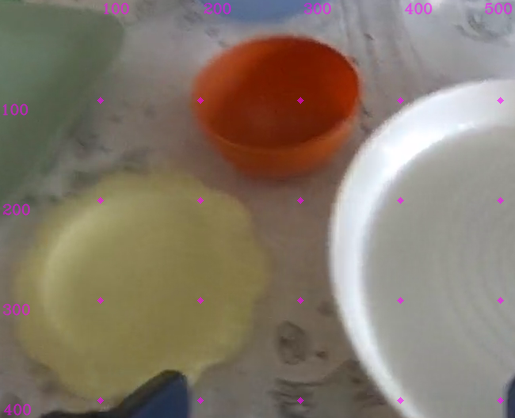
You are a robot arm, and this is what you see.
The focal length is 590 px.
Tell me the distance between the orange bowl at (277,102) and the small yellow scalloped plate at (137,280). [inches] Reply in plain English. The real-world distance between the orange bowl at (277,102) and the small yellow scalloped plate at (137,280) is approximately 3.8 in.
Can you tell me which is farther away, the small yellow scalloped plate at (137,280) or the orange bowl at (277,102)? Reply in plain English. Comparing the orange bowl at (277,102) and the small yellow scalloped plate at (137,280), the more distant object is the orange bowl.
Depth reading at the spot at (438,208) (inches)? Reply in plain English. Relative to the camera, the spot at (438,208) sits at a depth of 9.1 in.
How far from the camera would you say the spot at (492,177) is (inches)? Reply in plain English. The camera is separated from the spot at (492,177) by 9.4 in.
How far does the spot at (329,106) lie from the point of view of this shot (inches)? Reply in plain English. The spot at (329,106) sits 9.5 in from the camera.
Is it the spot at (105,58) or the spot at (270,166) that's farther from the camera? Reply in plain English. Ranking the spot at (105,58) and the spot at (270,166) by depth, the farther comes out as the spot at (105,58).
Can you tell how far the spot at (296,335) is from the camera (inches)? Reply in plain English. From the lens, the spot at (296,335) is about 8.0 in away.
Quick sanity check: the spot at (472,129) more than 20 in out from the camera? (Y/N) N
